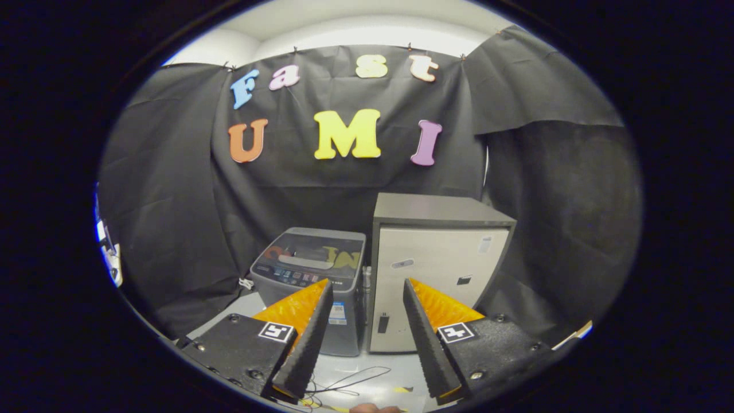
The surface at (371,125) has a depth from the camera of 804 mm.
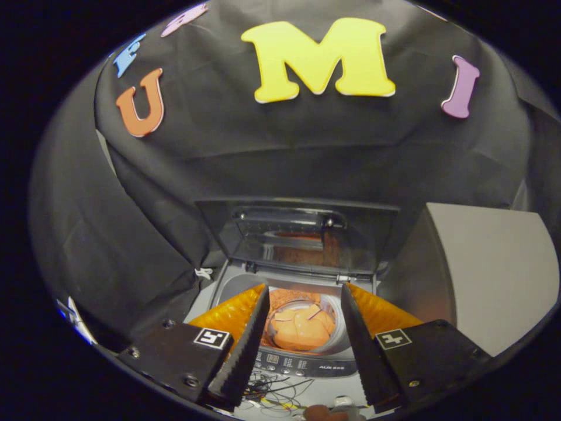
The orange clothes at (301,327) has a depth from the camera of 643 mm.
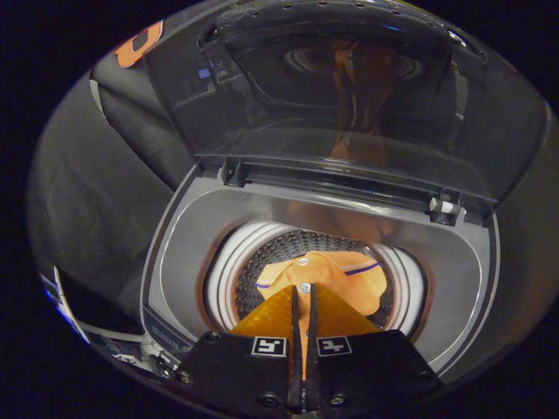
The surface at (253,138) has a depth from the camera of 170 mm.
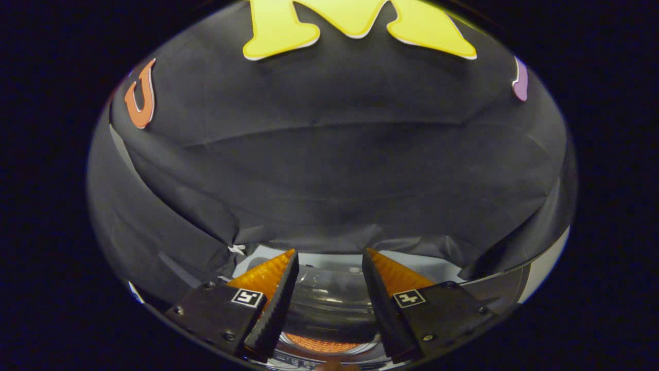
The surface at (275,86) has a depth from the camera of 224 mm.
